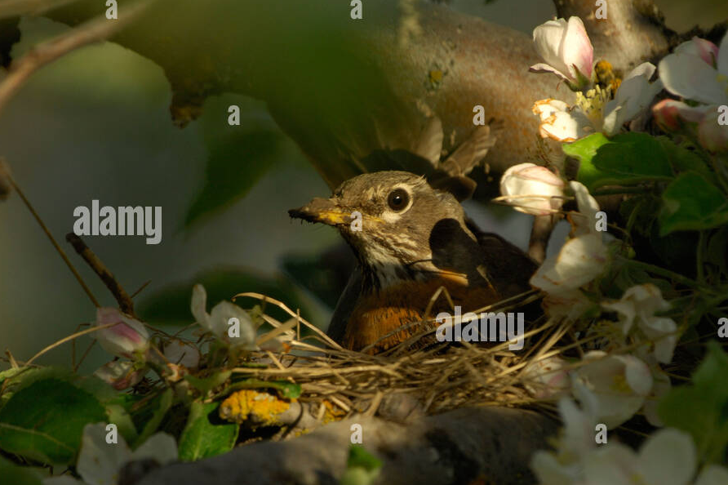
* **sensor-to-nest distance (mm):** 312
